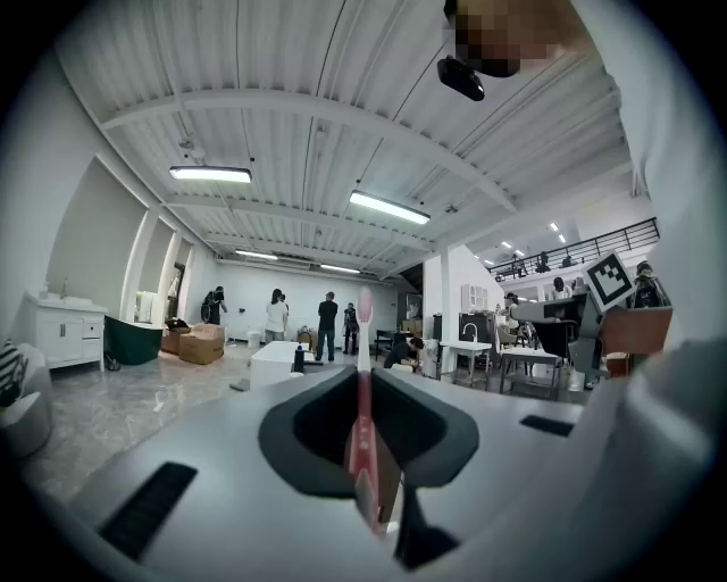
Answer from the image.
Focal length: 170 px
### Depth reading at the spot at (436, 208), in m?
approx. 2.50 meters

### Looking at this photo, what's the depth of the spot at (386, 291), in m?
approx. 5.60 meters

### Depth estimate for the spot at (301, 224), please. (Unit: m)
approx. 3.25 meters

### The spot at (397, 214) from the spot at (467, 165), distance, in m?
approx. 1.07 meters

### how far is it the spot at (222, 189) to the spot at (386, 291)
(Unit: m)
approx. 4.98 meters

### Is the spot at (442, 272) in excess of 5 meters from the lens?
nope

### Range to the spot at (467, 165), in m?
approx. 1.48 meters

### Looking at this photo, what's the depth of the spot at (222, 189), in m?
approx. 2.05 meters

